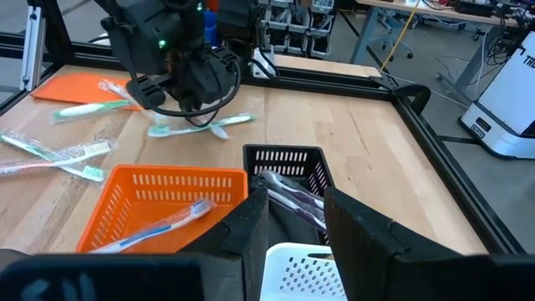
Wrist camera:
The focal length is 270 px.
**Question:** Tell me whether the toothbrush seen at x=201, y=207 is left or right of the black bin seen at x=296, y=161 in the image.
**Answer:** left

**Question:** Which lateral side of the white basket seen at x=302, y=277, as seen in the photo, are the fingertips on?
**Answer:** left

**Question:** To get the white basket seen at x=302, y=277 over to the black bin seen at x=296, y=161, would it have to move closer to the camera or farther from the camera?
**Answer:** farther

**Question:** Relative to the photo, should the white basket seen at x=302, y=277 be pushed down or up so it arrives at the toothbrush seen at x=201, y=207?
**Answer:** up

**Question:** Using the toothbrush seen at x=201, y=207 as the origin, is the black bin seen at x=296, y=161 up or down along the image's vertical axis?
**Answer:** up

